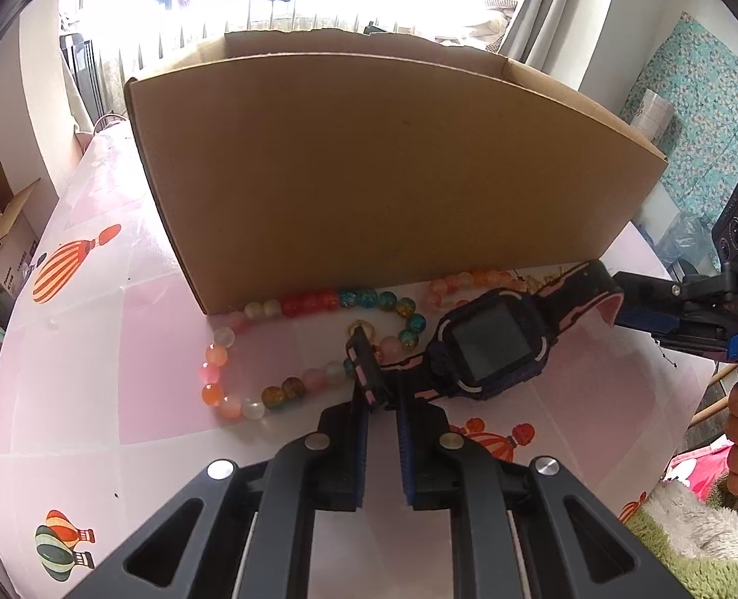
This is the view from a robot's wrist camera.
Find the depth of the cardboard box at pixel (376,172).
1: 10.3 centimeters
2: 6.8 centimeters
1
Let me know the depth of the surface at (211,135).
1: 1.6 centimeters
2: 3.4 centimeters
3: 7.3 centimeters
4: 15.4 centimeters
3
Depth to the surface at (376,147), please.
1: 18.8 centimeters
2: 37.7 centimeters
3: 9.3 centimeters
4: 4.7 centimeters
3
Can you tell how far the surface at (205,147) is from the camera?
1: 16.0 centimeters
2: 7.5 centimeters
2
